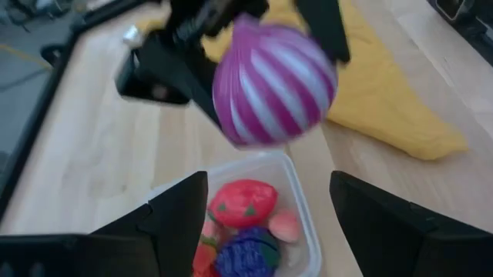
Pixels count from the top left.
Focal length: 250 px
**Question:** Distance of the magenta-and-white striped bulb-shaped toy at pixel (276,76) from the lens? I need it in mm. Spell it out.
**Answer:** eighty-three millimetres

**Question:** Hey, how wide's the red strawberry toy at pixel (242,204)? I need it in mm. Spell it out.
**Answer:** fifty-three millimetres

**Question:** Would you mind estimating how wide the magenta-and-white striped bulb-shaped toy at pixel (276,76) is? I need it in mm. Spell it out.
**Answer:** forty-five millimetres

